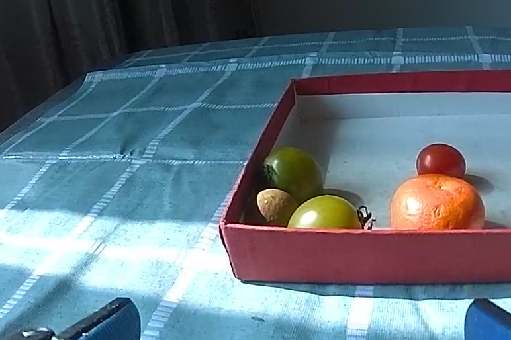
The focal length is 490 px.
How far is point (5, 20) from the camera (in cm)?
74.5
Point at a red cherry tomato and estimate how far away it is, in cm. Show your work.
Pixel: (440, 160)
Edges: (417, 158), (465, 162)
Span in the image = √((465 - 417)² + (162 - 158)²) = 48 px
Physical span ≈ 2.7 cm
Depth = focal length · physical span / span in the image = 490 · 2.7 / 48 = 27.6 cm
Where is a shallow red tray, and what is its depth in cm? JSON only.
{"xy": [508, 253], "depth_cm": 19.2}
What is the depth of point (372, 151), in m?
0.320
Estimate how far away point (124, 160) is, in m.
0.356
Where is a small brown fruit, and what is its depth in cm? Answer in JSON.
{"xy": [275, 206], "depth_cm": 23.9}
